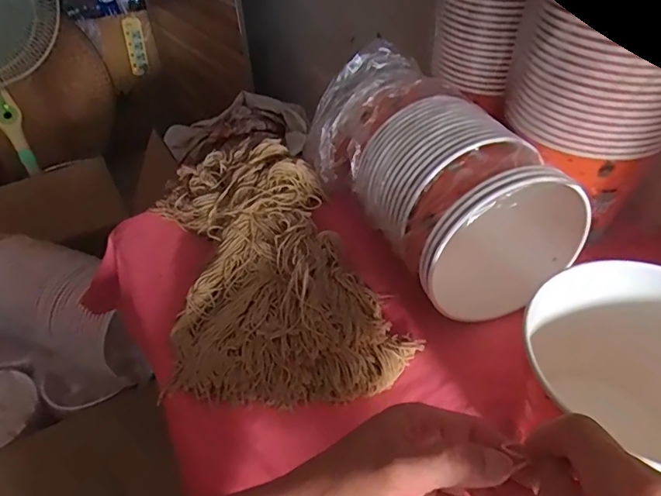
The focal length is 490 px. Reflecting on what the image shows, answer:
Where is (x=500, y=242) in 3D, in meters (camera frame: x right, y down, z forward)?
(0.172, -0.006, 0.496)

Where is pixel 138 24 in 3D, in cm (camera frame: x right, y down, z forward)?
(-81.9, -95.4, 208.0)

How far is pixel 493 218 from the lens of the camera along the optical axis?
49.1 centimetres

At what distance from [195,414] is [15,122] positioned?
4.192 feet

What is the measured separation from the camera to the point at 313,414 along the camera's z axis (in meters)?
0.43

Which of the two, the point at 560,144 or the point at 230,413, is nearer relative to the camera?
the point at 230,413

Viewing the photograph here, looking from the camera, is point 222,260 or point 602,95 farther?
point 222,260

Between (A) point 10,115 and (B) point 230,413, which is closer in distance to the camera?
(B) point 230,413

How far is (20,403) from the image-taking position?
32.35 inches

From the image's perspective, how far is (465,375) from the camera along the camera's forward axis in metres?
0.46

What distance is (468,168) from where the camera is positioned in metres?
0.44

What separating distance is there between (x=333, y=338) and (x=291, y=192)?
0.677 feet

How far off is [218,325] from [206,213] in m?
0.17

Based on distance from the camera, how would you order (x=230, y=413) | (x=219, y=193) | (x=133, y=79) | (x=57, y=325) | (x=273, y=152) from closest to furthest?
(x=230, y=413) → (x=219, y=193) → (x=273, y=152) → (x=57, y=325) → (x=133, y=79)

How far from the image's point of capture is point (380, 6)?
1.38 m

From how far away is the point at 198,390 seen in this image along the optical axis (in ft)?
1.47

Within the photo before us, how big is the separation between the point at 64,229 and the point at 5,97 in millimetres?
367

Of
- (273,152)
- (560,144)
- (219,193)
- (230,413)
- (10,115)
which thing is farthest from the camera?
(10,115)

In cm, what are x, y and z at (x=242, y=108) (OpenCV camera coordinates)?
(-22.0, -34.9, 121.6)

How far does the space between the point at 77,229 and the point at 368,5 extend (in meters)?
1.03

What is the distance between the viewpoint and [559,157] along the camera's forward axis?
19.71 inches

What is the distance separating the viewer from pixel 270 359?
17.69 inches

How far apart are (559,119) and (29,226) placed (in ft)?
4.31
